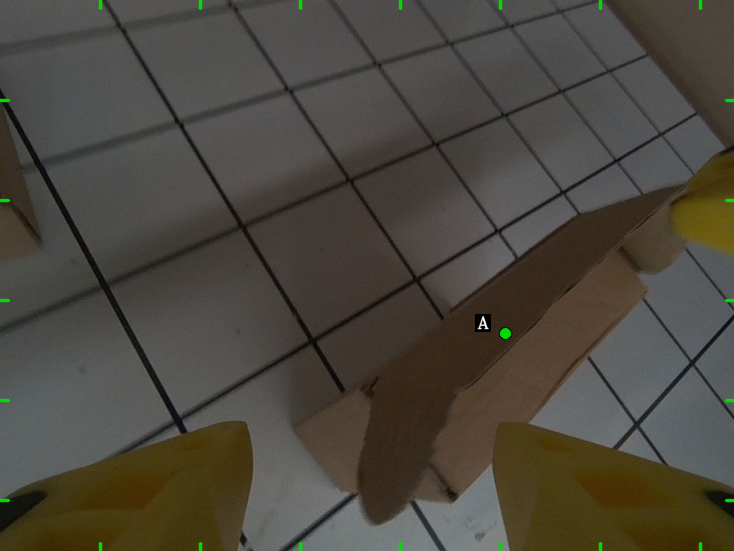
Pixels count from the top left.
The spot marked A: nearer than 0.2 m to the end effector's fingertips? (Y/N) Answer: Y
